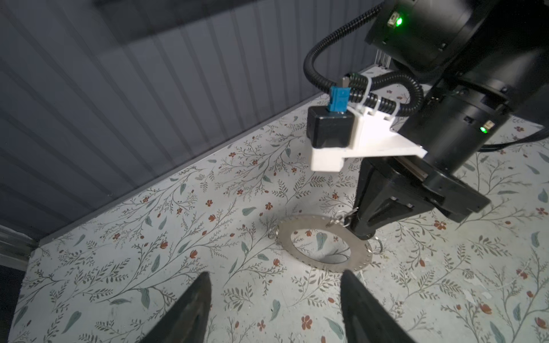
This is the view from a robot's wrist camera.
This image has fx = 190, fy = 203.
**What's the additional depth of point (213,74) compared with point (462,57) (inches)? Digits only.**
12.9

**What depth would a depth sensor at the camera report for point (196,181) (inches)? Digits only.**
19.5

**Please tell me the depth of point (71,173) as seen from the camera. Use inches. Digits only.**
17.3

**Between point (417,187) and point (196,181), how far is it (inches)? Digits only.**
18.2

**Guess how far point (417,187) is from the lens. Use inches. Digits only.**
6.7

**Is point (501,225) less than 21 inches out from the lens?**
Yes

**What's the straight distance from point (501,225) over to point (71,173) (inches)? Digits only.**
33.8

**dist point (213,74) to point (462,57) (inches)? Digits only.**
18.3

